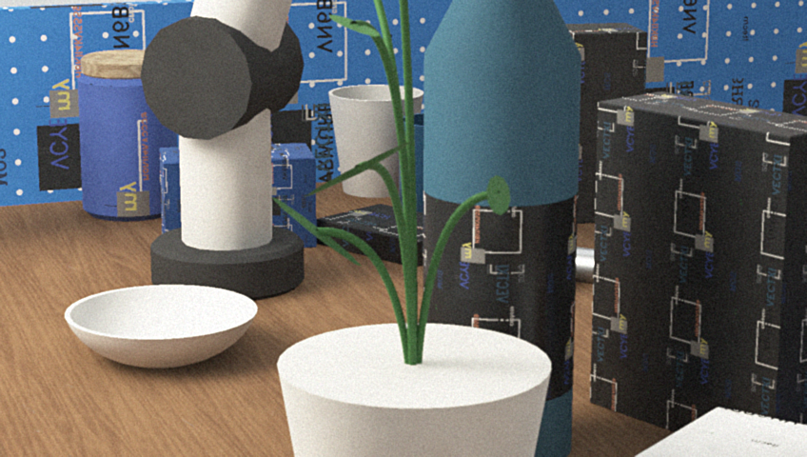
- How far off is the bowl @ [161, 320] from whoever took this picture? Reply in plain English.
- 1.32m.
- Work out how far the cup @ [367, 134] is from the camera's viewpoint. Reply in plain English.
- That's 1.72m.
- Does the spot at [542, 345] or the jar @ [119, 139] sit farther from the camera? Reply in plain English.
- The jar @ [119, 139].
- Which is the closer of the two, the spot at [284, 225] or the spot at [294, 117]? Reply in plain English.
- That's the spot at [284, 225].
- Need depth of the spot at [695, 99] from the camera. Reply in plain English.
- The spot at [695, 99] sits about 1.14m away.
- The spot at [144, 115] farther than the spot at [528, 302] by? Reply in plain English.
- by 0.58m
- Tell me the distance from the viewpoint to the spot at [447, 254]. Reply in plain English.
- That's 1.05m.
- distance the jar @ [119, 139] and the bowl @ [161, 320]
Reply in plain English.
- That's roughly 0.35m.
